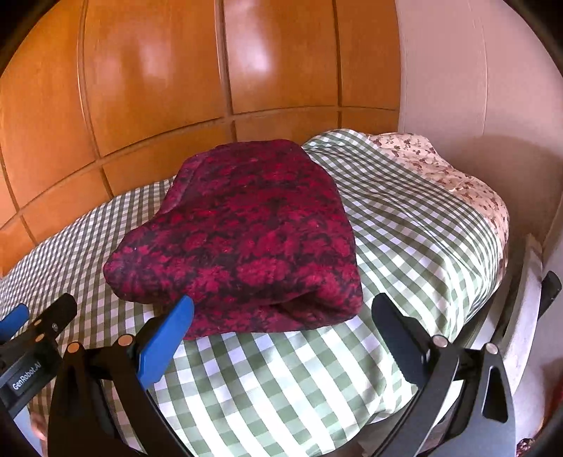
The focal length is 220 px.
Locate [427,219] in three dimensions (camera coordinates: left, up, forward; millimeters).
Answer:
(-302, 24, 363)

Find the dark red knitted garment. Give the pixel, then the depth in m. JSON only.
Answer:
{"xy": [243, 239], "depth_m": 0.158}

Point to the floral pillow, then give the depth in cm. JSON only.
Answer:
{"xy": [454, 176], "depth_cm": 53.2}

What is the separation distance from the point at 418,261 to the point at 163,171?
630mm

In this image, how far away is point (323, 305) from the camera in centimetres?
16.9

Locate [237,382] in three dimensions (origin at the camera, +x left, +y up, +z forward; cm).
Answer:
(4.1, -14.9, 17.1)

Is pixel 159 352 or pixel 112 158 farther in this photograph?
pixel 112 158

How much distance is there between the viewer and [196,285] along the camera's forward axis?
0.141 m

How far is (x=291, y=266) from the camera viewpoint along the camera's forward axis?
0.506 feet

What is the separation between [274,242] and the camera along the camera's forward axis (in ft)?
0.529

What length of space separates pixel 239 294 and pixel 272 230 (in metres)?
0.055

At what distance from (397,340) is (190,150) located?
616 mm

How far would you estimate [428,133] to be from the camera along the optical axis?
0.693 m

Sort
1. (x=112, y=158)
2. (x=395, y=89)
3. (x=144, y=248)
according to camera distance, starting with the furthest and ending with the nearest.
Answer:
(x=395, y=89), (x=112, y=158), (x=144, y=248)

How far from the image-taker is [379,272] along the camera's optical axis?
255 millimetres

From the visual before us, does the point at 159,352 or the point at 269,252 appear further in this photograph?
the point at 269,252

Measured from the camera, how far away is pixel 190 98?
454mm

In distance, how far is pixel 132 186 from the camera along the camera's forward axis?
498 millimetres

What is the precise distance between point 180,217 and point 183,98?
46.3 cm
